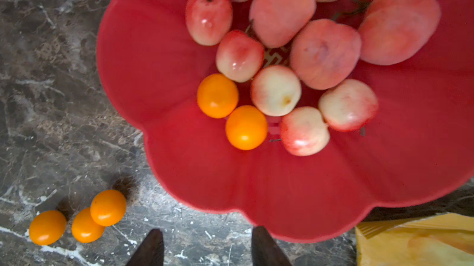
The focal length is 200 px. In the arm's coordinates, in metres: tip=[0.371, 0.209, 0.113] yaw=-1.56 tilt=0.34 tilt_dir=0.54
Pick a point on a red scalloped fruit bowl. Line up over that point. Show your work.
Red scalloped fruit bowl: pixel (426, 144)
Spot straight below the gripper: (223, 179)
Error right in the image ≈ 0.129 m
Error up in the image ≈ 0.033 m
Image right, in the arm's axes = (cos(yaw), sin(yaw)) = (cos(-1.56), sin(-1.56)) = (0.011, -1.000)
Image up, in the arm's axes = (-sin(yaw), cos(yaw)) = (1.000, 0.011)
Move = error right × image right + error up × image up = 0.129 × (0.011, -1.000) + 0.033 × (1.000, 0.011) = (0.034, -0.129) m
Goal = tip + move = (0.371, 0.209) + (0.034, -0.129) = (0.405, 0.080) m
Length of the move = √(0.034² + (-0.129)²) = 0.133 m
Lined up before the move (within 0.02 m)? 0.133 ≥ 0.02, so no
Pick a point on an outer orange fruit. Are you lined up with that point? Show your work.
Outer orange fruit: pixel (109, 203)
Spot straight below the gripper: (223, 179)
Error right in the image ≈ -0.111 m
Error up in the image ≈ -0.039 m
Image right, in the arm's axes = (cos(yaw), sin(yaw)) = (cos(-1.56), sin(-1.56)) = (0.011, -1.000)
Image up, in the arm's axes = (-sin(yaw), cos(yaw)) = (1.000, 0.011)
Move = error right × image right + error up × image up = -0.111 × (0.011, -1.000) + (-0.039) × (1.000, 0.011) = (-0.040, 0.111) m
Goal = tip + move = (0.371, 0.209) + (-0.040, 0.111) = (0.331, 0.320) m
Length of the move = √((-0.040)² + 0.111²) = 0.118 m
Lined up (within 0.02 m)? 0.118 ≥ 0.02, so no
